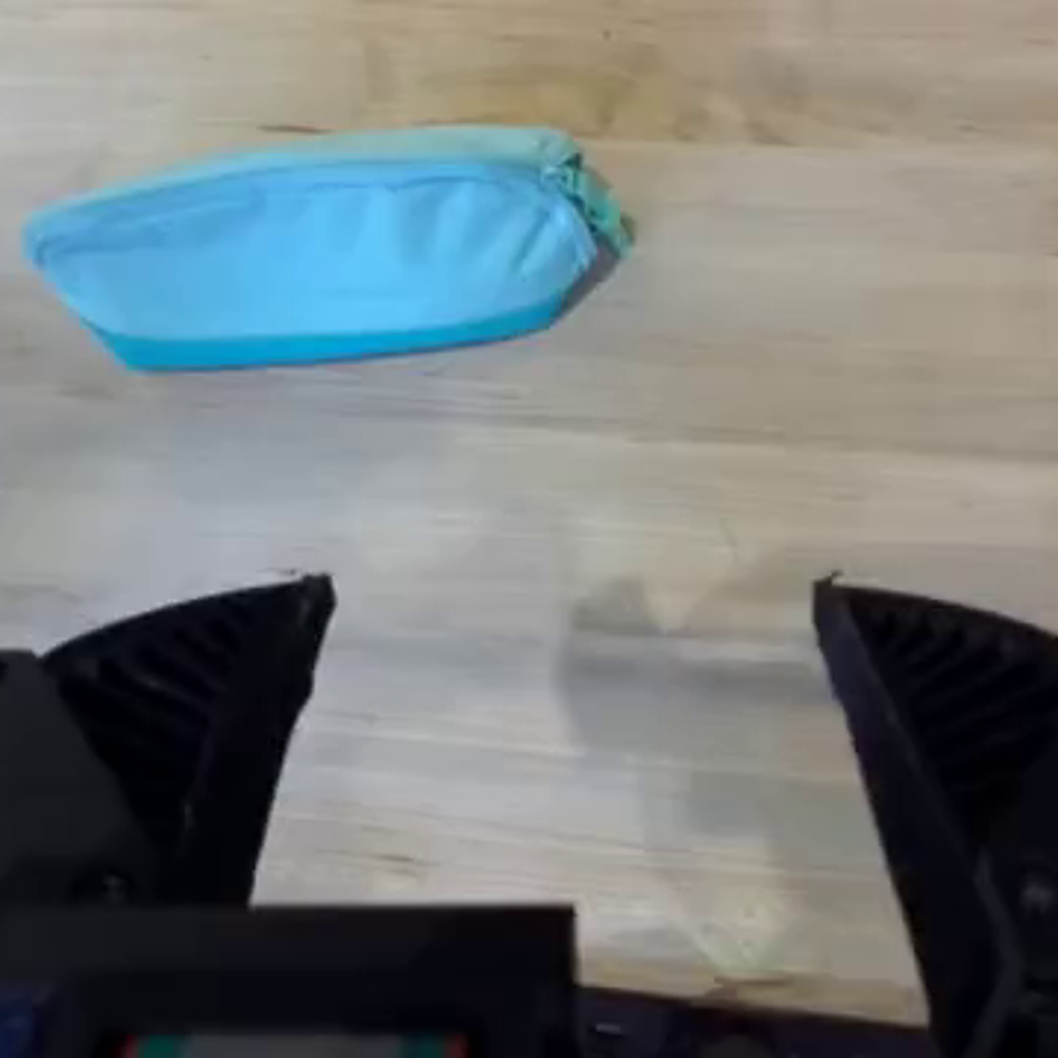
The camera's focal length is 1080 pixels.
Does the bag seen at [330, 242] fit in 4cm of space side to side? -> no
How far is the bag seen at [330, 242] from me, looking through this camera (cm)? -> About 43.6cm from the camera.
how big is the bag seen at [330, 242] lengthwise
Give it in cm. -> Probably 24.1cm.
